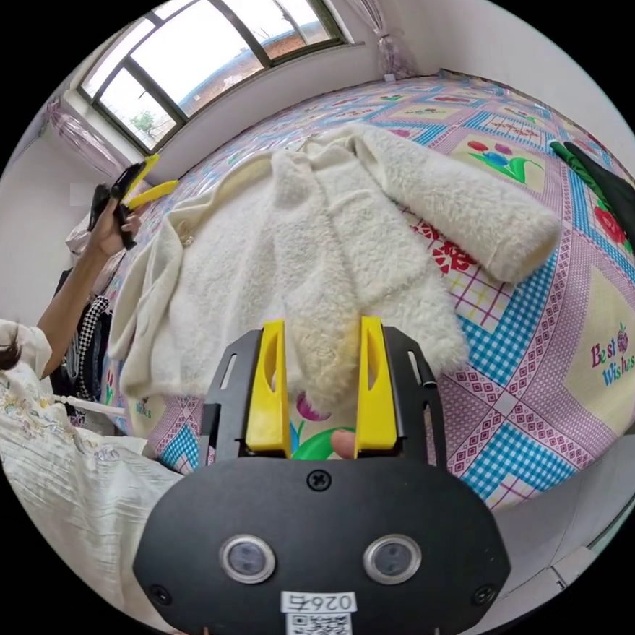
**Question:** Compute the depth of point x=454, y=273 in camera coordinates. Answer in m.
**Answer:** 0.178 meters

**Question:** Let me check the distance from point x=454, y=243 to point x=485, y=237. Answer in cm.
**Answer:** 4.6 centimeters

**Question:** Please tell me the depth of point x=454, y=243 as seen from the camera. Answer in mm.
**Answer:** 173 millimeters

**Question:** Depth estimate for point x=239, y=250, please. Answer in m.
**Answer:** 0.308 meters

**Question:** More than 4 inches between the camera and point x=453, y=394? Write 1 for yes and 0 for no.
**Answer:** 1

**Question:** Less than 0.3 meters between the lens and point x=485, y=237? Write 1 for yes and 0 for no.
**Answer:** 1

